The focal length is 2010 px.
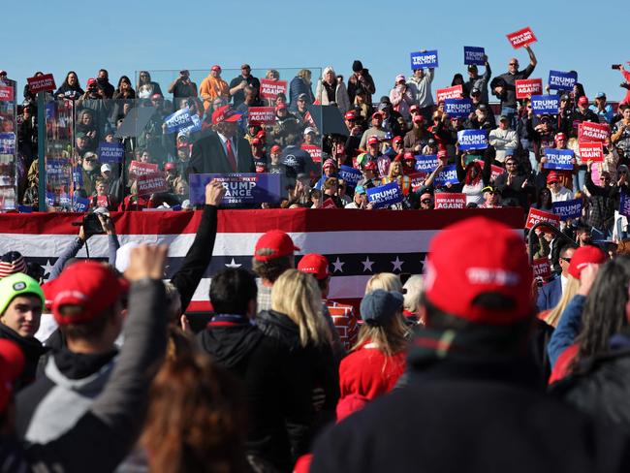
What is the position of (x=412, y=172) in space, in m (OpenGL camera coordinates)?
(1.52, 1.01, -31.36)

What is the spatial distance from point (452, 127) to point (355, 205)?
11000 millimetres

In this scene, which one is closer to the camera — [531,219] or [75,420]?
[75,420]

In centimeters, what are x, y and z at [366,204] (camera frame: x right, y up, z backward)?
(67, 42, -2578)

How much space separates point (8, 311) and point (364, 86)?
3187 cm

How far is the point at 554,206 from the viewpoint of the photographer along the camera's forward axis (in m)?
26.7

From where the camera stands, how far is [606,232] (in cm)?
3187

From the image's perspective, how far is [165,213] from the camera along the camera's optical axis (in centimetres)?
1947

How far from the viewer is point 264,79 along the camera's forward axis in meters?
21.3

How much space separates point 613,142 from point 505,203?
25.4 ft

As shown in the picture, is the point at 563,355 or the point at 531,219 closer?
the point at 563,355

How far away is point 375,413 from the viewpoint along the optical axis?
4305 mm

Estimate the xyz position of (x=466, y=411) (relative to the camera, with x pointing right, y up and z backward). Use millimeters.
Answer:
(316, -364, -4172)

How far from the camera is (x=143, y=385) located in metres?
5.50

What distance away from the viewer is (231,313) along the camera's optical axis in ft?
30.0

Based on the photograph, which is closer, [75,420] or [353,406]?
[75,420]

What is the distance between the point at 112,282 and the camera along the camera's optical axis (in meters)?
6.00

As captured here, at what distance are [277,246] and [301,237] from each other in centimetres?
736

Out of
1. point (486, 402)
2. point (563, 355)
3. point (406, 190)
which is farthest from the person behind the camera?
point (406, 190)

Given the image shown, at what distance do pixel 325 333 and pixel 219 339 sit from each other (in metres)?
1.12

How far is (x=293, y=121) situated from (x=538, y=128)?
1684 cm

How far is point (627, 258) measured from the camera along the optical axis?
24.7 feet

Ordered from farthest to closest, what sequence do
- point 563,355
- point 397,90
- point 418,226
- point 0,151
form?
point 397,90 → point 0,151 → point 418,226 → point 563,355
